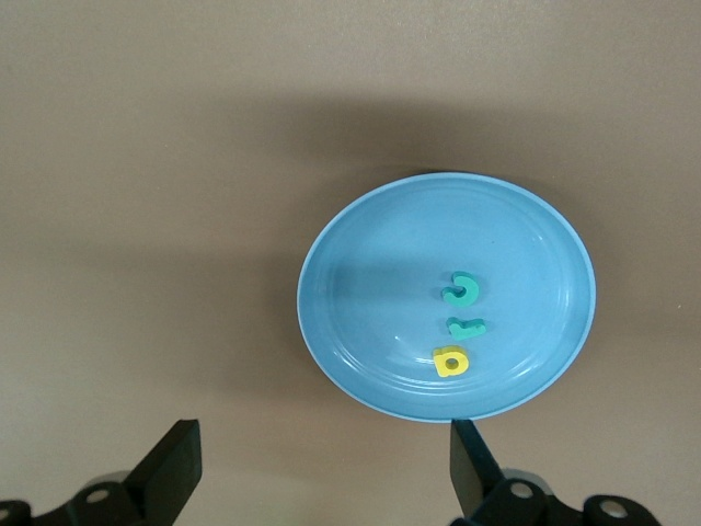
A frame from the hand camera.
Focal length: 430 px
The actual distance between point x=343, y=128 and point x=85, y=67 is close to 6in.
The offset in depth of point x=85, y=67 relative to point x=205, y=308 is -3in.
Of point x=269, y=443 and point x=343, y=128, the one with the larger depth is point x=269, y=443.
